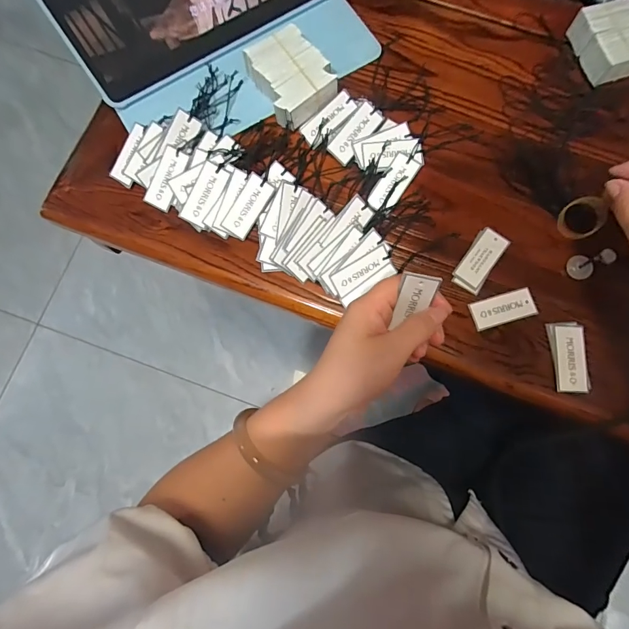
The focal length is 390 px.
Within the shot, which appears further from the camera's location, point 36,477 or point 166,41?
point 36,477

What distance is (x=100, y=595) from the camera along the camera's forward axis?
18.6 cm

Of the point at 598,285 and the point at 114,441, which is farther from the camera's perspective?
the point at 114,441

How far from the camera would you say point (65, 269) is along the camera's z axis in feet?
3.80

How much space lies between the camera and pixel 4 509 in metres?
1.00

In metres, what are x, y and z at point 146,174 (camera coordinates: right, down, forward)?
(-0.160, -0.133, 0.370)

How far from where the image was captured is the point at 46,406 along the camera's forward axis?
105.6 centimetres

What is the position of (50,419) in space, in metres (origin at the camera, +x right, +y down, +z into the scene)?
(-0.714, 0.284, 1.052)

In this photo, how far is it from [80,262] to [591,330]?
1256 mm

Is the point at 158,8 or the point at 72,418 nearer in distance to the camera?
the point at 158,8

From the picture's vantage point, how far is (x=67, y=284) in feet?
3.76

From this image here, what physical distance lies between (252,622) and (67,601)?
97mm

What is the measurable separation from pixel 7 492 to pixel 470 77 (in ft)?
4.37

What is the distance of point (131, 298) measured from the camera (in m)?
1.13

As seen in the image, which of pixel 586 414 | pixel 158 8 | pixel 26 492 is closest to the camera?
pixel 586 414

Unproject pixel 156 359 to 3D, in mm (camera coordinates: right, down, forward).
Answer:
(-440, 125, 1084)

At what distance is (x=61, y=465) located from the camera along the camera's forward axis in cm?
103.2

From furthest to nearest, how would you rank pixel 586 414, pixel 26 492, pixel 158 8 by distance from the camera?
pixel 26 492, pixel 158 8, pixel 586 414

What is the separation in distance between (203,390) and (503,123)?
0.91m

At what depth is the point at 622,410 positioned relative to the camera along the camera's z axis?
32.5 cm

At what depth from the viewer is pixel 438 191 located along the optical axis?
0.38 meters

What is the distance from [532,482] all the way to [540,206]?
0.30m

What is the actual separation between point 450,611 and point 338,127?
380mm
